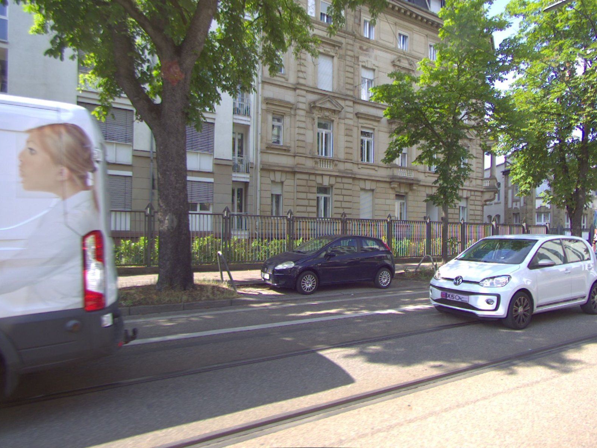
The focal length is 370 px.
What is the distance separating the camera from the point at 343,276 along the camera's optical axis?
9.93 metres

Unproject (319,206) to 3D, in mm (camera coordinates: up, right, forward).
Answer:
(1032, 1275, 22342)

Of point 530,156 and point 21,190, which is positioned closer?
point 21,190

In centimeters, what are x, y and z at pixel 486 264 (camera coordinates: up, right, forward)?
(-65, 317, 604)

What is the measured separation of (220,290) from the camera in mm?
8534

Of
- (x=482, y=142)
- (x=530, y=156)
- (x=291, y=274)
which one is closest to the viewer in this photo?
(x=291, y=274)

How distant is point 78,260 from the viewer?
300 cm

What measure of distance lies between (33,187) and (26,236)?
356 millimetres

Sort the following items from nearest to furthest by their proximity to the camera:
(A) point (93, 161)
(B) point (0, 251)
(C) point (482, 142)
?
(B) point (0, 251) < (A) point (93, 161) < (C) point (482, 142)

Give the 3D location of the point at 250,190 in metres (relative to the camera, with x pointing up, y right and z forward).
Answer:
(1.71, -2.58, 20.07)

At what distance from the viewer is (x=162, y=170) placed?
323 inches

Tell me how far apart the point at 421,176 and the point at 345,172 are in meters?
6.84

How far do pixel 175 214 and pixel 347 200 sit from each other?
15.6m

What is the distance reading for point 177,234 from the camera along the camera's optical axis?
328 inches

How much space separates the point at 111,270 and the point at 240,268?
9759 millimetres

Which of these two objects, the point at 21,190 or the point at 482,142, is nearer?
the point at 21,190

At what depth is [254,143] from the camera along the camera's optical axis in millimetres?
20112

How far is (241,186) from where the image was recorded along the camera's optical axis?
2062cm

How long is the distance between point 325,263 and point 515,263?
4697mm

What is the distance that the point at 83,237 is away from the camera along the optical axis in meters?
3.01

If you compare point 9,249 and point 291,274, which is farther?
point 291,274

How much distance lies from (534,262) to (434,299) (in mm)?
1748

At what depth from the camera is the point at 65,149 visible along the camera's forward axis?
301cm
